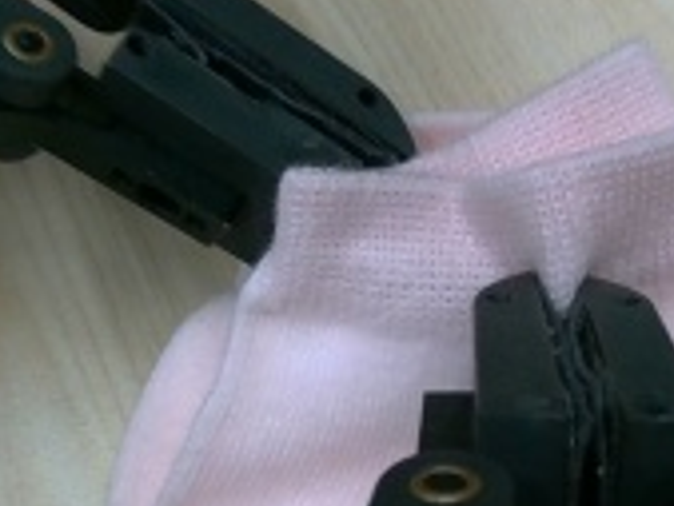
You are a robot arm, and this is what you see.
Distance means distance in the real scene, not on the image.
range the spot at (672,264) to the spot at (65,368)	9.5 centimetres
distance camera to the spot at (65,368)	14.2 centimetres
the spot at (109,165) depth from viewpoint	11.3 centimetres
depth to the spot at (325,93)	11.9 centimetres
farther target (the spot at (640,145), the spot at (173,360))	the spot at (173,360)
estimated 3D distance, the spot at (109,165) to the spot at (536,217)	5.5 centimetres
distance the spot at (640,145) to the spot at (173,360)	7.8 centimetres
